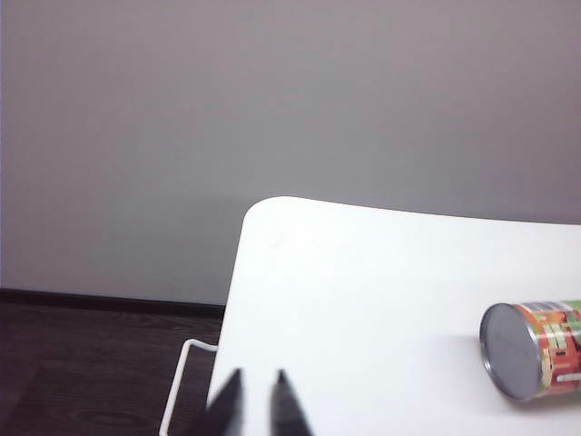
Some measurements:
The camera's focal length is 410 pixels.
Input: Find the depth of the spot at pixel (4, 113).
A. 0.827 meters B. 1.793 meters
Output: A
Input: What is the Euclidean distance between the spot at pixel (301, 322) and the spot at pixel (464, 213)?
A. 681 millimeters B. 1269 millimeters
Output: A
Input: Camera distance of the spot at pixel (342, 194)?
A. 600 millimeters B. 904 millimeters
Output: B
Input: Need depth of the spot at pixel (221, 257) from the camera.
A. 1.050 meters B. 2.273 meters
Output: A
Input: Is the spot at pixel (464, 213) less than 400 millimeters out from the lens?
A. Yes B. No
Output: B
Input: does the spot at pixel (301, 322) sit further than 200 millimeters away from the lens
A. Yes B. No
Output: A
